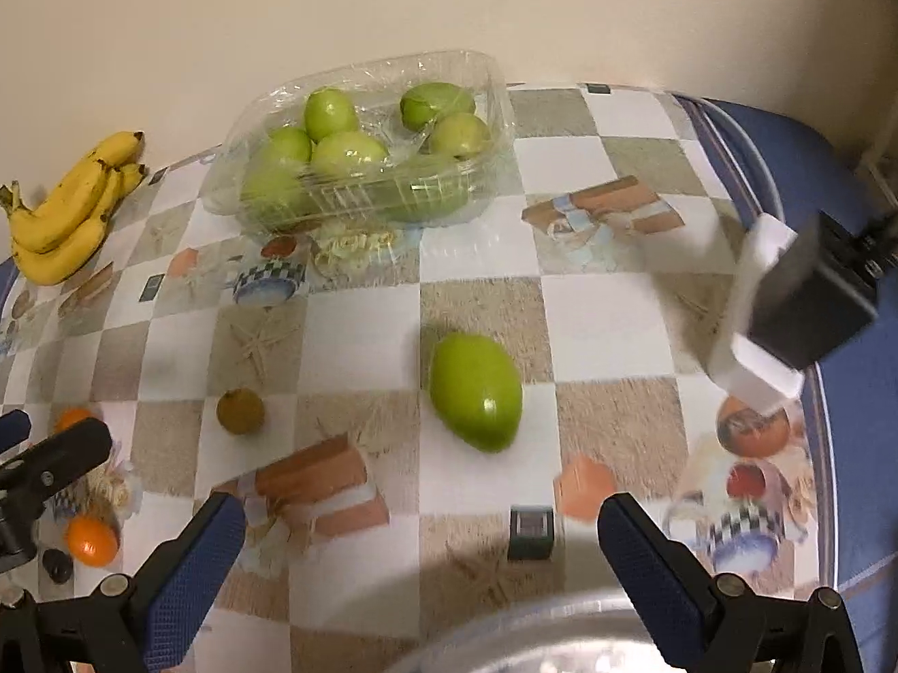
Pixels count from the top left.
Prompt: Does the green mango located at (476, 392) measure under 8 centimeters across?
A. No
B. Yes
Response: B

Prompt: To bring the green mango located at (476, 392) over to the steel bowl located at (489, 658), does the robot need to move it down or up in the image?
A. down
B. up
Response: A

